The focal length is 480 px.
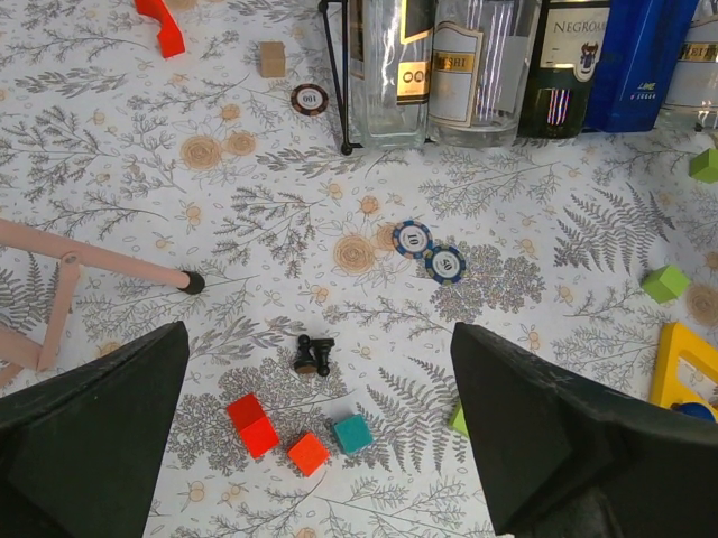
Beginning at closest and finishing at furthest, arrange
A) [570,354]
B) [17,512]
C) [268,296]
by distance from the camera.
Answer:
[17,512], [268,296], [570,354]

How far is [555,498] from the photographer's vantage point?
0.292 ft

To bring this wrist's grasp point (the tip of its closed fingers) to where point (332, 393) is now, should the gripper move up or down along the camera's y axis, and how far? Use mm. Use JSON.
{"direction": "down", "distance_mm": 88}

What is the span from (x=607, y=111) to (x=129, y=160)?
1.581 ft

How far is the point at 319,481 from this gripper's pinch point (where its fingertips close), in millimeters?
287

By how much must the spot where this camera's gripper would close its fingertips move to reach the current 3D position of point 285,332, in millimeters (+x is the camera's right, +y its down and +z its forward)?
(-53, 36, 277)

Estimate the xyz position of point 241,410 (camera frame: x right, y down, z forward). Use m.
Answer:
(-0.097, 0.116, 0.387)

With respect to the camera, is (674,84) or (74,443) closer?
(74,443)

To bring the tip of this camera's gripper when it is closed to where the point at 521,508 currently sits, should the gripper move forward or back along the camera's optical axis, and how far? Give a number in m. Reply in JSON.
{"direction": "back", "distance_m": 0.046}

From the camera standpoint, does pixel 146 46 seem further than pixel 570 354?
Yes

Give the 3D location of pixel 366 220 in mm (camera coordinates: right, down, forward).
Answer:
(6, -48, 478)

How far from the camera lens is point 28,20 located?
19.04 inches

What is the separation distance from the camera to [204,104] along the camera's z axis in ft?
1.601

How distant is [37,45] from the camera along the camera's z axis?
476 mm

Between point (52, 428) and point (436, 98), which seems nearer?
point (52, 428)

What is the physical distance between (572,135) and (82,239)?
1.589 ft

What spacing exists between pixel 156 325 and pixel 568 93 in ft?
1.427

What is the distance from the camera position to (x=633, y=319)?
1.625ft

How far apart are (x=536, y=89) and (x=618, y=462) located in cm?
46.5

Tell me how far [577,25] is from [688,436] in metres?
0.475

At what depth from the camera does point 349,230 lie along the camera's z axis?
1.544 ft

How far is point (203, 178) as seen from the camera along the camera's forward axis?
46.0 cm

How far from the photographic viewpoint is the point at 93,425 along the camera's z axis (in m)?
0.085

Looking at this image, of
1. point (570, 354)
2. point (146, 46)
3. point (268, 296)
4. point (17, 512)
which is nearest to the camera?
point (17, 512)

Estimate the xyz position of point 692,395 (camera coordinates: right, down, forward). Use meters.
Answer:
(0.308, 0.117, 0.465)

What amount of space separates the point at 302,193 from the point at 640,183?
37.7 cm

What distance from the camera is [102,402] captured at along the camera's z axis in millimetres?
88
